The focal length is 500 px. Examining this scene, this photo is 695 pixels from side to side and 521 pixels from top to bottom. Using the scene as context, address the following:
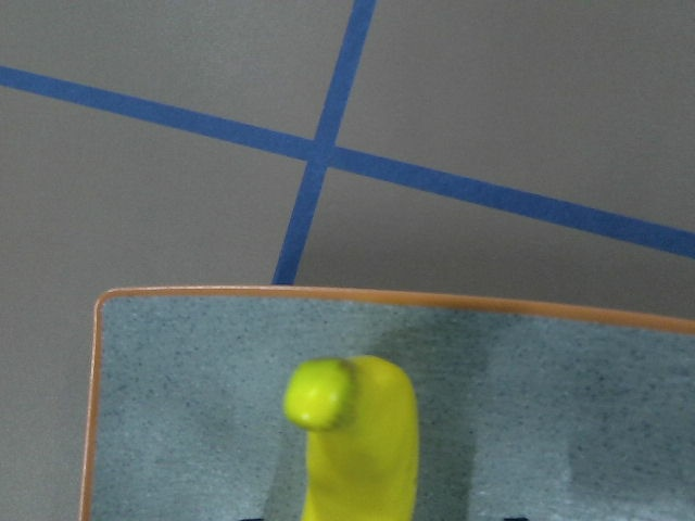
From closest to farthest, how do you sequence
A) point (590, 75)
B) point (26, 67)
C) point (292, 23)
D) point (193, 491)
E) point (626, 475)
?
1. point (626, 475)
2. point (193, 491)
3. point (590, 75)
4. point (292, 23)
5. point (26, 67)

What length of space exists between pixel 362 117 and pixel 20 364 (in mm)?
209

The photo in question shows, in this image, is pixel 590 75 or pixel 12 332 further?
pixel 12 332

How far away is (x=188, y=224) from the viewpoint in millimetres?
242

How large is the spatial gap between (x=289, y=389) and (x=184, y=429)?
0.086 meters

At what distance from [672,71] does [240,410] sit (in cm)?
22.1

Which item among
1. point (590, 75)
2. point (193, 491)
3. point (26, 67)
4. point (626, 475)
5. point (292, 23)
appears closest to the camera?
point (626, 475)

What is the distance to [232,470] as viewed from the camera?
19.1 centimetres

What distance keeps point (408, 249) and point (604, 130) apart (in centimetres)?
9.6

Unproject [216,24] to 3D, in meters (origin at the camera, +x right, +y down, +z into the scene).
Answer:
(-0.064, -0.116, 0.245)

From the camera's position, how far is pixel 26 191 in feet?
0.847

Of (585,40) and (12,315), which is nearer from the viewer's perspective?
(585,40)

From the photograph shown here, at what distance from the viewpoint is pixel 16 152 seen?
0.261 m

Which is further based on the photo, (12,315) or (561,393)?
(12,315)

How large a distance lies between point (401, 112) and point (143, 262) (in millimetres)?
141

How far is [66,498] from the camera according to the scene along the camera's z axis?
0.244 metres

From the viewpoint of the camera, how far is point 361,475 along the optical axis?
0.459 ft

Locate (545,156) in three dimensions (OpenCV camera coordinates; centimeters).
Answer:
(8.5, -4.5, 21.5)

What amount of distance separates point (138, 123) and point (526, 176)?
0.610 ft

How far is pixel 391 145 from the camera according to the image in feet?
0.744

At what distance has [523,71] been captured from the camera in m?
0.219

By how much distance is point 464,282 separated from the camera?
0.218 metres

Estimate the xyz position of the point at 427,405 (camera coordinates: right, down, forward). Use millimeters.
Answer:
(28, 51, 179)
